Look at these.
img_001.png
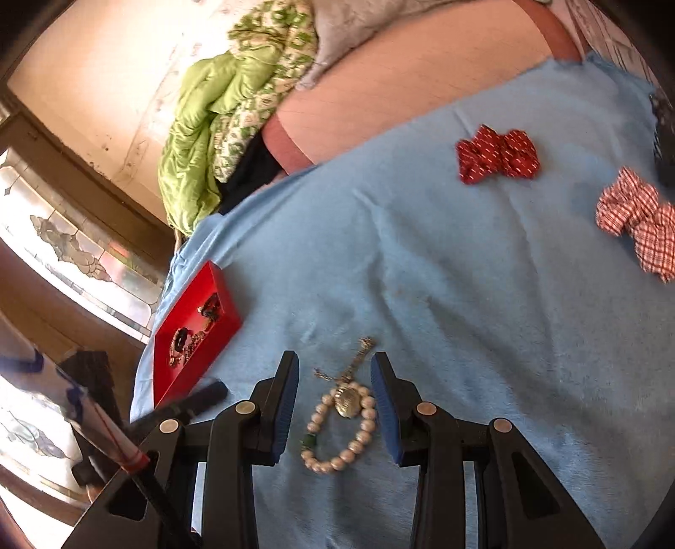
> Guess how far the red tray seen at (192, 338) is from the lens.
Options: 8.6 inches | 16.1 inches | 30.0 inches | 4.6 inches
16.1 inches
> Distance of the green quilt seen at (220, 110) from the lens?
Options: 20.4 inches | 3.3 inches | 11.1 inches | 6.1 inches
20.4 inches
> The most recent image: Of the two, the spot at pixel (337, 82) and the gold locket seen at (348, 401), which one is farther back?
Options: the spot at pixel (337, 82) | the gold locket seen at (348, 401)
the spot at pixel (337, 82)
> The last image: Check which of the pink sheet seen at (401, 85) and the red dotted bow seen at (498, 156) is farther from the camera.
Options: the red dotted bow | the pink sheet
the pink sheet
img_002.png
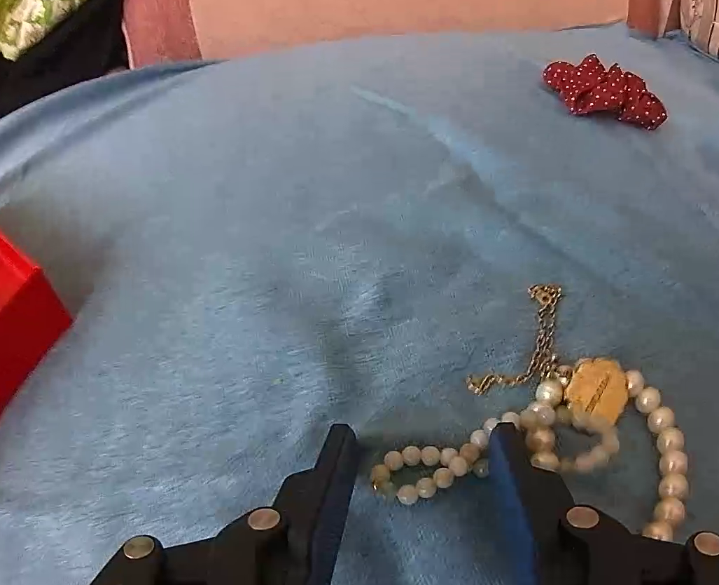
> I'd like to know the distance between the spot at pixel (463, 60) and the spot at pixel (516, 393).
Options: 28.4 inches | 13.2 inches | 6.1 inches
13.2 inches
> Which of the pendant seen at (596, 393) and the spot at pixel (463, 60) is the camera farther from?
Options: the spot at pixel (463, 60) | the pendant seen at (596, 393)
the spot at pixel (463, 60)
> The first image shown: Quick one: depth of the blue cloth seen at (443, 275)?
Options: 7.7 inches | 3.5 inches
7.7 inches
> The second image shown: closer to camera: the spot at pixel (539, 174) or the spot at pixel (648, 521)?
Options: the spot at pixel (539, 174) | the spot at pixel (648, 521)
the spot at pixel (648, 521)
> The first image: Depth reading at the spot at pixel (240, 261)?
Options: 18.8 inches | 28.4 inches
18.8 inches
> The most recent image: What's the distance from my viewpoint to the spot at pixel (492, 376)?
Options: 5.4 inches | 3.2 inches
5.4 inches
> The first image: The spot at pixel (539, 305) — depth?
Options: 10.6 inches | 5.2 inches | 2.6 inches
5.2 inches
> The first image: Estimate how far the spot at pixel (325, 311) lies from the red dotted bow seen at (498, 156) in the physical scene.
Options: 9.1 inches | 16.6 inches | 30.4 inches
9.1 inches
